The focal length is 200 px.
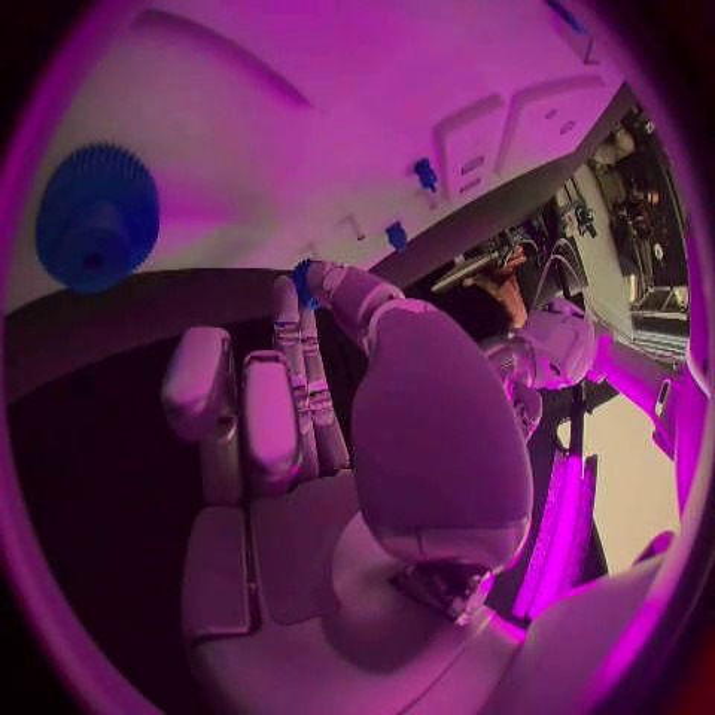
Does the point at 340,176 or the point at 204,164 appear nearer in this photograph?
the point at 204,164

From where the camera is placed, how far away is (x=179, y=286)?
11.8 centimetres

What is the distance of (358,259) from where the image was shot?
26.3cm

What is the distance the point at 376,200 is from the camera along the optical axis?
15.5 cm

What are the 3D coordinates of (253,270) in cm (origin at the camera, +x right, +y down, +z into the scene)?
(-8.9, -6.4, 16.3)

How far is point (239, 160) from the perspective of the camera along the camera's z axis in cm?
6.9

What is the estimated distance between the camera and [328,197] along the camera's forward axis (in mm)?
128

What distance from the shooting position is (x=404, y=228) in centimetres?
23.5

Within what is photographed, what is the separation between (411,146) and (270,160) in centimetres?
9.5

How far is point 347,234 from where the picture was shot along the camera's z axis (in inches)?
7.46

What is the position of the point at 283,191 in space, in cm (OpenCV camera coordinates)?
(-4.2, -8.1, 10.3)

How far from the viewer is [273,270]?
181 millimetres

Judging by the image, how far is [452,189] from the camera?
167 mm

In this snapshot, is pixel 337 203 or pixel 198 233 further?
pixel 337 203

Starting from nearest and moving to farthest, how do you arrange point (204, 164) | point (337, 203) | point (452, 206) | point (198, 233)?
point (204, 164)
point (198, 233)
point (337, 203)
point (452, 206)

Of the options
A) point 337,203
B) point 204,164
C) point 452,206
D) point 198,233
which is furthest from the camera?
point 452,206

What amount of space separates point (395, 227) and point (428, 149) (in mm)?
99

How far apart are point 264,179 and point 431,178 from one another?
0.12 m

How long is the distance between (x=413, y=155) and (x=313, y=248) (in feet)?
0.36

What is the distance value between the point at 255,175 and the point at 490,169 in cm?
22.4

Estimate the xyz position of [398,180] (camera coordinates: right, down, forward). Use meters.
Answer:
(0.038, -0.118, 0.141)

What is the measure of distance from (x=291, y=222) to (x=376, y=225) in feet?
0.33
